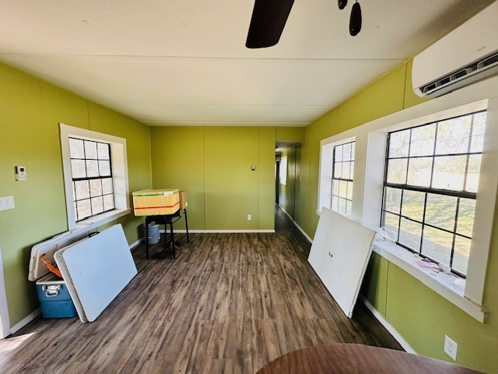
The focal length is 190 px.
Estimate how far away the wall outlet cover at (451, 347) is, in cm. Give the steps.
Edge pixels: (445, 334), (455, 360)
Real size ≈ 18.2 cm
Apparent size = √((455 − 445)² + (360 − 334)²) = 28 px
Distance = focal length × real size ÷ apparent size = 190 × 18.2 ÷ 28 = 123.5 cm
